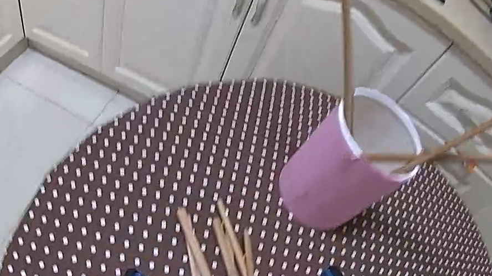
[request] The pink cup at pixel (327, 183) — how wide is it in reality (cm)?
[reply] ~7.1 centimetres
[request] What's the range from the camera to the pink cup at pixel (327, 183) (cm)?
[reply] ~24.9 centimetres
